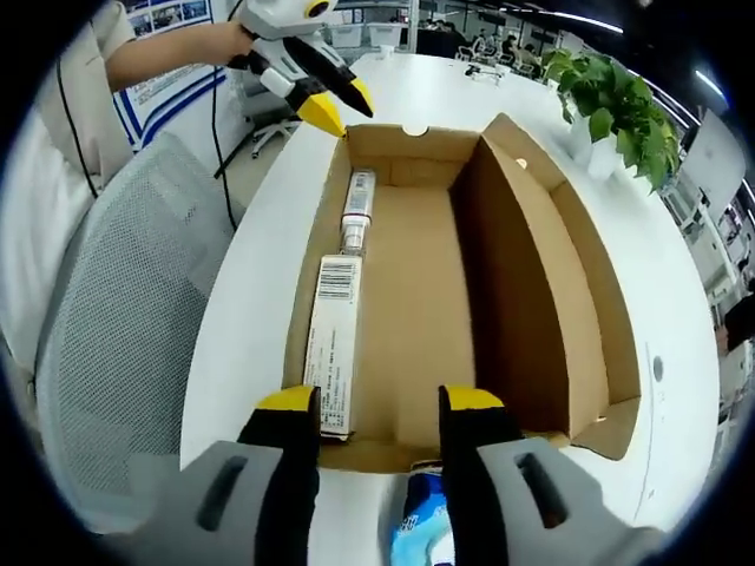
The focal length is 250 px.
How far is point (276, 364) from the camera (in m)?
0.193
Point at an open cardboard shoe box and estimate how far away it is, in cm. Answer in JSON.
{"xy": [413, 284], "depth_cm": 23.0}
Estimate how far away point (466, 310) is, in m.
0.216
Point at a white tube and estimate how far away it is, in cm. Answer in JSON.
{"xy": [358, 206], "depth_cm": 24.2}
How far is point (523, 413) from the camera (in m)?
0.129
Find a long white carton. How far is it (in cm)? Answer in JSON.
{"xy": [334, 343], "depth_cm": 14.1}
